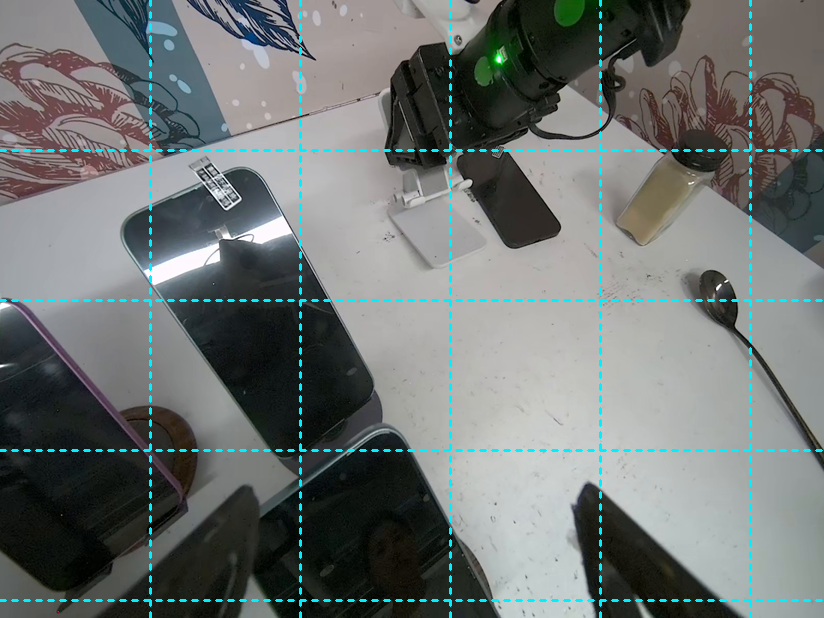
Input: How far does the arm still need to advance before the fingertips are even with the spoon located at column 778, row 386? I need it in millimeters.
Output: about 181 mm
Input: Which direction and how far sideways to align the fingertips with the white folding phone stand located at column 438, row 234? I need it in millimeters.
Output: 27 mm to the right
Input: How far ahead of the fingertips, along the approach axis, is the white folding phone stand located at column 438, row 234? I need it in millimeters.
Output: about 313 mm
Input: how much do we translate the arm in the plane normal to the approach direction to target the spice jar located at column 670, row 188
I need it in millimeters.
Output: 251 mm to the right / 28 mm up
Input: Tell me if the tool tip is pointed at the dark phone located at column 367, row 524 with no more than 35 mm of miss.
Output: no
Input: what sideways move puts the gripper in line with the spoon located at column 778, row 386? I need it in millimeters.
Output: 326 mm to the right
